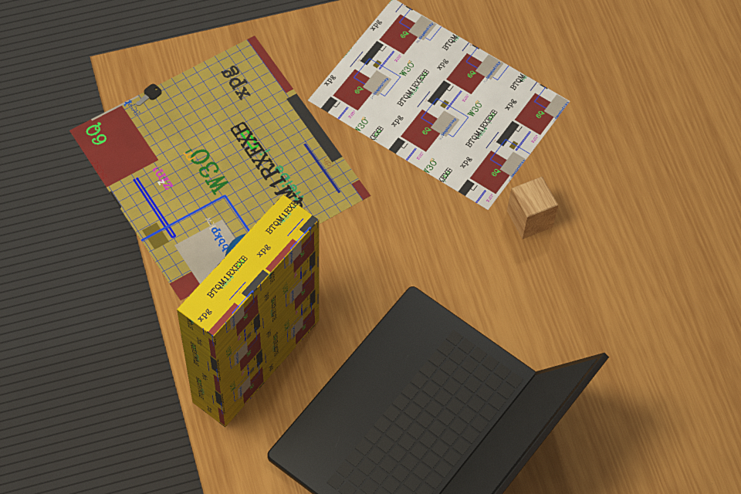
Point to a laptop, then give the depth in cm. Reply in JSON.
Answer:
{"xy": [427, 411], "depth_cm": 222.3}

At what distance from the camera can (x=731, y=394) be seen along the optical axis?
7.409 feet

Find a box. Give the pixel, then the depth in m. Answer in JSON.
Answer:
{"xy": [252, 310], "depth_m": 2.032}

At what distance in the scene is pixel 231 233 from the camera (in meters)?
2.34

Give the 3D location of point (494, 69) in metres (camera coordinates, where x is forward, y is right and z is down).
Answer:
(2.472, 0.173, -0.248)

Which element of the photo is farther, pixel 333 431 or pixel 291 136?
pixel 291 136

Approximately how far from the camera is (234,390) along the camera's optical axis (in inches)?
84.94

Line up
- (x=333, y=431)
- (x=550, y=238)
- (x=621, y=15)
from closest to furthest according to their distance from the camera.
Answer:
(x=333, y=431)
(x=550, y=238)
(x=621, y=15)

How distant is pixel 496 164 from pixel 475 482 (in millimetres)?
506

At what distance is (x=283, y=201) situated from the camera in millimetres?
2051

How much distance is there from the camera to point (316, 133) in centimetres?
241.7

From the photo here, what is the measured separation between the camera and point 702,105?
2.46 metres

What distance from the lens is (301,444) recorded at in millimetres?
2200

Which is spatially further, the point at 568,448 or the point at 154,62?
the point at 154,62

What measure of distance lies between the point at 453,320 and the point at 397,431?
0.561 ft

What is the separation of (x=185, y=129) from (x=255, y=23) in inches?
7.76

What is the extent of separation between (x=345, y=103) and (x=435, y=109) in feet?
0.41

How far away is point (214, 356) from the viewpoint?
6.642 ft

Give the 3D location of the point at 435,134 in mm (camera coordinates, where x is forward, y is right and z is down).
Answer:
(2422, 89, -154)
